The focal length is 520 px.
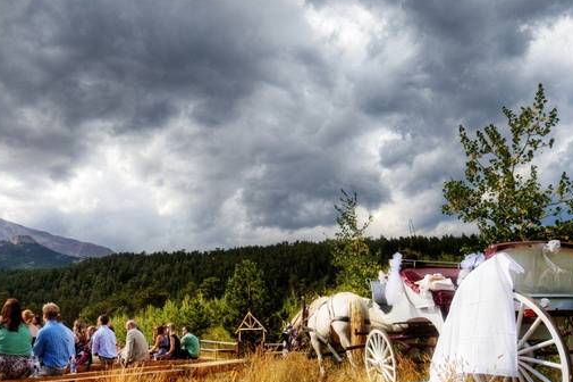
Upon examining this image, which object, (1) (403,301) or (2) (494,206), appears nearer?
(1) (403,301)

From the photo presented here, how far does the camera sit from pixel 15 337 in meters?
6.42

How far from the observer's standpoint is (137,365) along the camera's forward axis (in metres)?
8.04

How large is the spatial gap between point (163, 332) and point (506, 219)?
858 centimetres

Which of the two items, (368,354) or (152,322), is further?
(152,322)

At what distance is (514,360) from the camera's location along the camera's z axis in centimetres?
472

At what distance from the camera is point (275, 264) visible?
70601mm

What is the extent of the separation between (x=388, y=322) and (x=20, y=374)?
4961mm

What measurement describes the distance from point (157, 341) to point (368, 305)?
663cm

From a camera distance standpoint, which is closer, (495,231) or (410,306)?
(410,306)

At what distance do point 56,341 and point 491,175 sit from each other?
10540mm

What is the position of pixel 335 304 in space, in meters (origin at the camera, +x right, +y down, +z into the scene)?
(0.83, 2.10, 10.06)

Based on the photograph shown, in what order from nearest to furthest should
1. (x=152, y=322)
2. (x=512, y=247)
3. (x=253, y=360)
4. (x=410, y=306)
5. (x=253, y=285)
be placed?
(x=512, y=247) → (x=410, y=306) → (x=253, y=360) → (x=253, y=285) → (x=152, y=322)

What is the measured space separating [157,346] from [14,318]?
700cm

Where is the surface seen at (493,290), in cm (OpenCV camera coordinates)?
(178, 88, 503)

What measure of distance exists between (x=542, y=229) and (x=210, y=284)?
39715 mm

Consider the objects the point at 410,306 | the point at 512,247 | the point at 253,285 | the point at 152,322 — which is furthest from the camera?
the point at 152,322

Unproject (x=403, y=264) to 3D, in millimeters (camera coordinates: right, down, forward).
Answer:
(1570, 1021, 7718)

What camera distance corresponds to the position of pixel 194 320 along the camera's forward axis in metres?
36.6

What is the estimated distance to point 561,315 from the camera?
5381mm

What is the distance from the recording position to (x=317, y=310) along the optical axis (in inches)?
429

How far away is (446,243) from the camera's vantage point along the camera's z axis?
236ft

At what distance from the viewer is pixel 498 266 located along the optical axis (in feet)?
17.0
